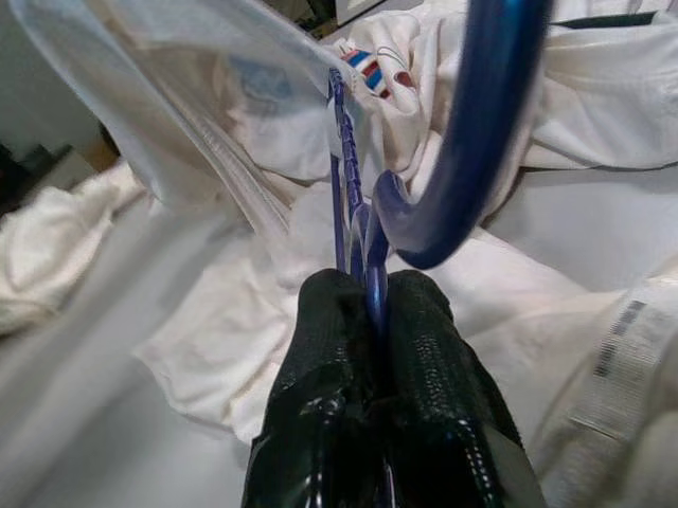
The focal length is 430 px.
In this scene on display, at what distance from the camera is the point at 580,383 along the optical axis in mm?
134

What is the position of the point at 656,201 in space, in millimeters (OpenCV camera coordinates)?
(134, -22, 185)

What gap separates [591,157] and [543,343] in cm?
11.7

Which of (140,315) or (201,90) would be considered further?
(140,315)

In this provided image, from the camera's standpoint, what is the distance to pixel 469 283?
187 mm

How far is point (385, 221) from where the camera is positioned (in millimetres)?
63

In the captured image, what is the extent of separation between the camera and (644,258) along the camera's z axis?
16.7 cm

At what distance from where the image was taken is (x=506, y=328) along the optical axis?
16.1 centimetres

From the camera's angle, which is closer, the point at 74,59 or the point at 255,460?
the point at 255,460

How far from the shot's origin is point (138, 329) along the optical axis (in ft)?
1.13

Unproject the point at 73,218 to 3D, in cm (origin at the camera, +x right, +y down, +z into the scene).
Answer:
(-35.1, -4.5, 57.2)

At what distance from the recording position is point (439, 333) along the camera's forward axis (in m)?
0.07

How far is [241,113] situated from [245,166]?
0.113ft

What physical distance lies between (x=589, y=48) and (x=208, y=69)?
199 mm

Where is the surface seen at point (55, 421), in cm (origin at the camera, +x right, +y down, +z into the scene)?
(-20.4, 12.1, 31.3)

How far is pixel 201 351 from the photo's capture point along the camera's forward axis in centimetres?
26.6

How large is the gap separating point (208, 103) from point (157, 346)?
169 millimetres

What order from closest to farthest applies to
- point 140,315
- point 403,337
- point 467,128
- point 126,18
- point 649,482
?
point 467,128, point 403,337, point 649,482, point 126,18, point 140,315

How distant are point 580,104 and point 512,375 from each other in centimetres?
14.7

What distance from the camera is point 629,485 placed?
0.381 feet

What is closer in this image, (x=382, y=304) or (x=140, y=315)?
(x=382, y=304)

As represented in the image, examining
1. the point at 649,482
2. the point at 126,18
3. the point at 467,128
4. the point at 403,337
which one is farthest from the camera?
the point at 126,18

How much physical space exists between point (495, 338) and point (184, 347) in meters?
0.20
